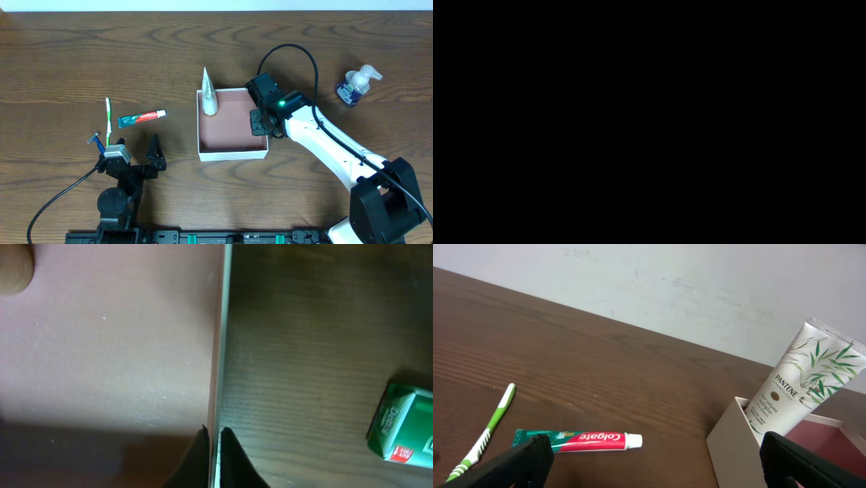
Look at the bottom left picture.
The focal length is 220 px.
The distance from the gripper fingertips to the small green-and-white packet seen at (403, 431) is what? 0.145 meters.
